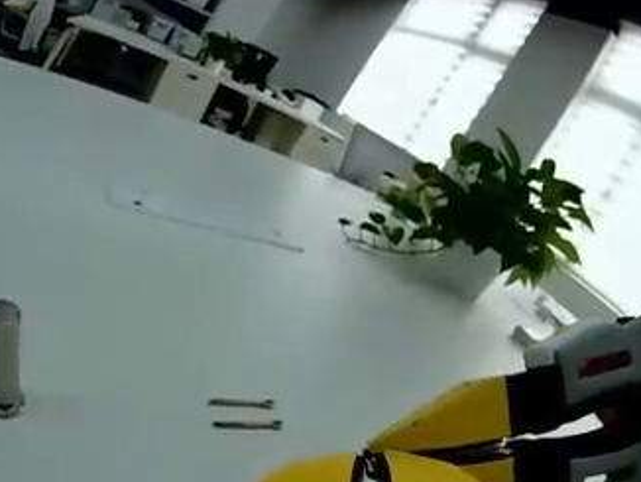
Prompt: In terms of distance from the camera, does the point at <571, 146> exceed the point at <79, 58>?
Response: nope

Prompt: Quick one: the point at <174, 223> or the point at <250, 443>, which is farther out from the camera?
Response: the point at <174, 223>

Prompt: I'd like the distance from the camera to the point at <376, 170>.
Response: 69.9 inches

Prompt: please estimate depth for the point at <144, 115>
Response: 32.9 inches

Prompt: In this image, is the point at <179, 128> over 80 inches away from the camera?
Response: nope

Prompt: Estimate the true distance between the point at <571, 146> and the point at <376, 170>.
Response: 59.0 inches

